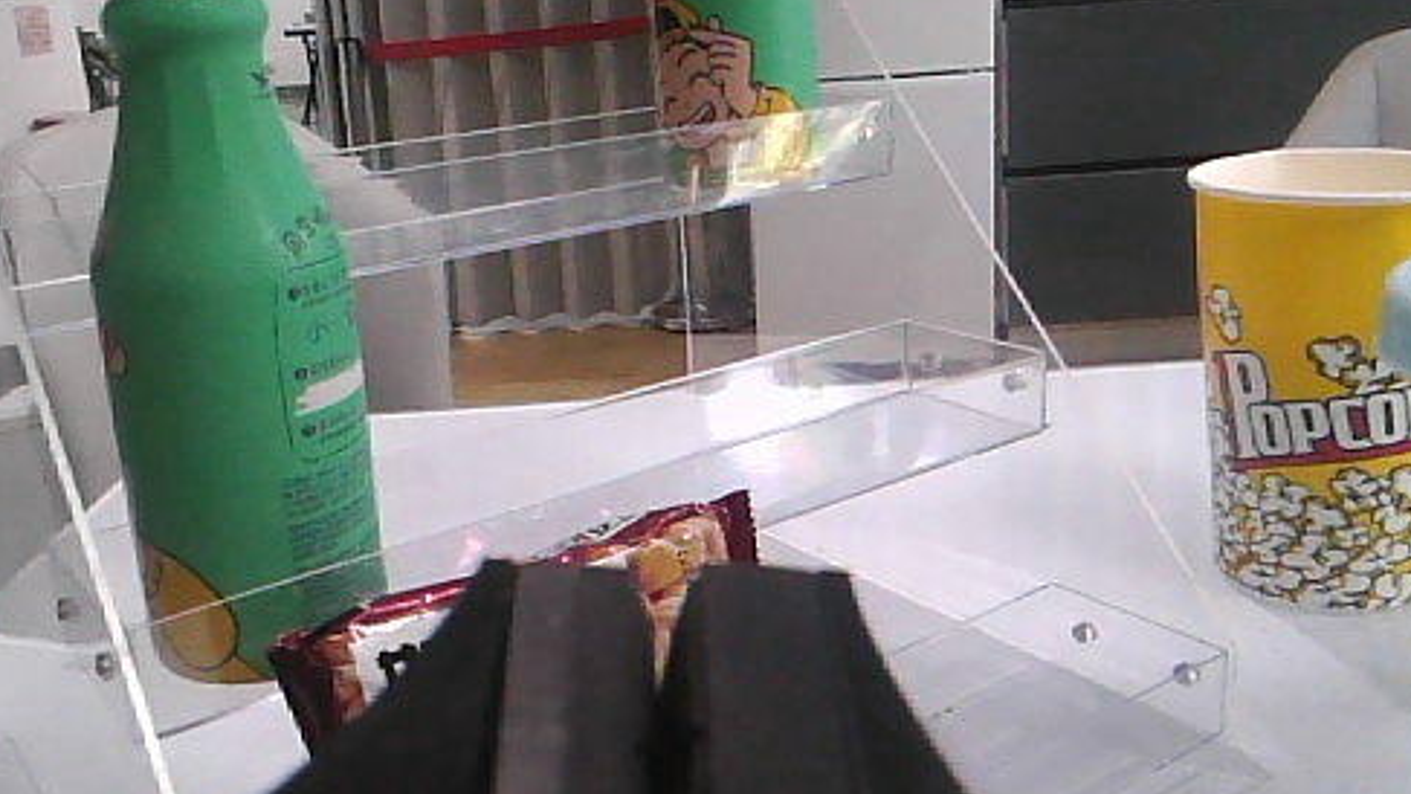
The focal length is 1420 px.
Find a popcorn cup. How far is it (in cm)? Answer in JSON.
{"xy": [1337, 363], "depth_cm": 55.6}
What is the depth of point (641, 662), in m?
0.10
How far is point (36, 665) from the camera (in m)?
0.63
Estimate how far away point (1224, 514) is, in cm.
62.0
